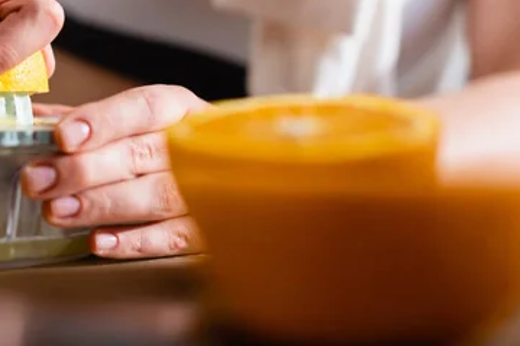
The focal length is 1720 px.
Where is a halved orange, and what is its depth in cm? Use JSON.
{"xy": [307, 142], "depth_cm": 52.9}
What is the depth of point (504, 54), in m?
0.940
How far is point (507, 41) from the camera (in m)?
0.939
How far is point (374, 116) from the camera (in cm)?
54.5
